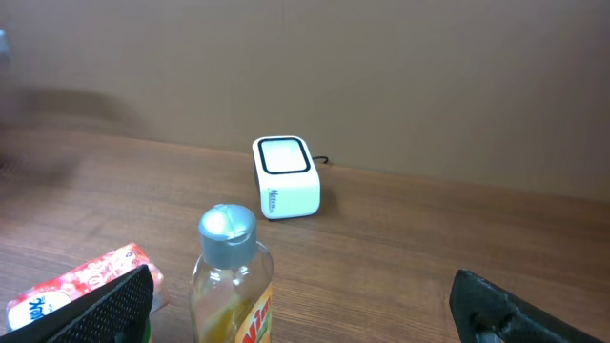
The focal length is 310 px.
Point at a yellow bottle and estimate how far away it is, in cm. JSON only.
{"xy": [233, 268], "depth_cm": 17.1}
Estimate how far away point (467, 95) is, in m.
0.529
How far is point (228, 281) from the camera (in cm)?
17.3
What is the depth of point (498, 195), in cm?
55.4
